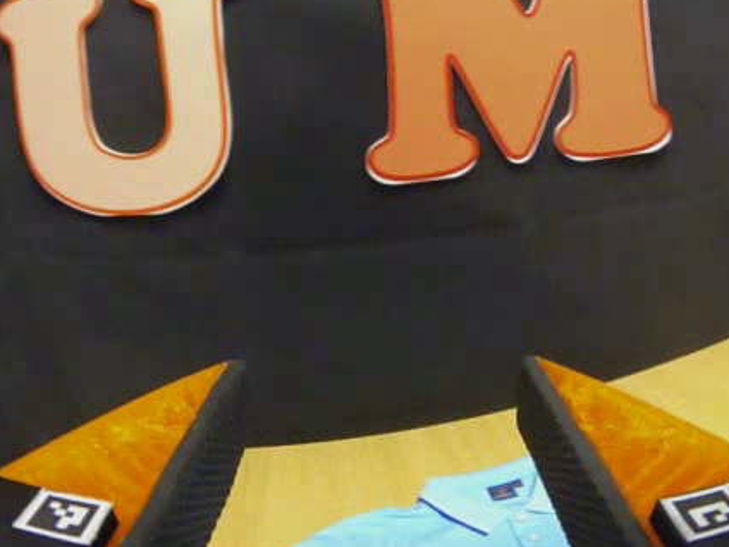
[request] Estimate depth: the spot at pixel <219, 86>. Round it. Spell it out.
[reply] twenty-one inches
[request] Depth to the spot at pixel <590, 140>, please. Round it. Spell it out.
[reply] twenty-two inches
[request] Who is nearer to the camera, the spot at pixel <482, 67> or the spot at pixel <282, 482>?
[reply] the spot at pixel <482, 67>
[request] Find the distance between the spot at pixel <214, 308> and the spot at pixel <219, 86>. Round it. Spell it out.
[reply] eleven inches
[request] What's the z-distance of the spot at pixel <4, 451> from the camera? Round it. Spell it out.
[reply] twenty-four inches
